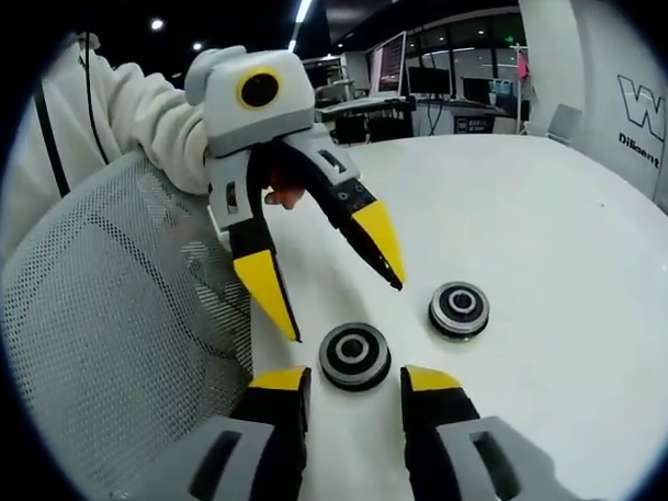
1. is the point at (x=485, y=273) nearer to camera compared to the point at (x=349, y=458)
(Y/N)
N.
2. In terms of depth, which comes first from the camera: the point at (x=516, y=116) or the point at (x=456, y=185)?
The point at (x=456, y=185).
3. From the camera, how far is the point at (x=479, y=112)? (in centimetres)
Roughly 146.4 centimeters.
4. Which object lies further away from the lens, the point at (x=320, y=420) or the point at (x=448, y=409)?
The point at (x=320, y=420).
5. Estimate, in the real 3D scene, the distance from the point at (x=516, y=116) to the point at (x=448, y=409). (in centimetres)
Roughly 269.0 centimeters.
